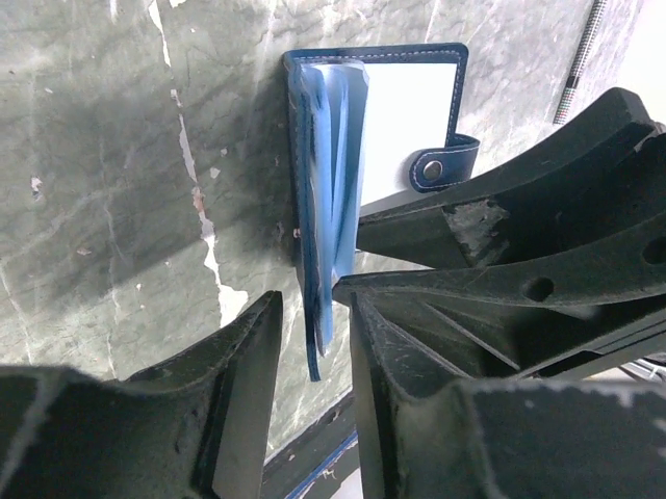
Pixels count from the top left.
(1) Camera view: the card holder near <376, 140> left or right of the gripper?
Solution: right
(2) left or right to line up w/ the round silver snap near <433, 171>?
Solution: right
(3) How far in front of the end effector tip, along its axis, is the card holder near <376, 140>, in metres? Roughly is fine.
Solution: about 0.07 metres
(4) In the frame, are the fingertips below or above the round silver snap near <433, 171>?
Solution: below
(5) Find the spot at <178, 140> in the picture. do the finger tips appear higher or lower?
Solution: lower
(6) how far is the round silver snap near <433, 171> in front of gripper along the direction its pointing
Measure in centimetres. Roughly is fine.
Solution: about 7 centimetres
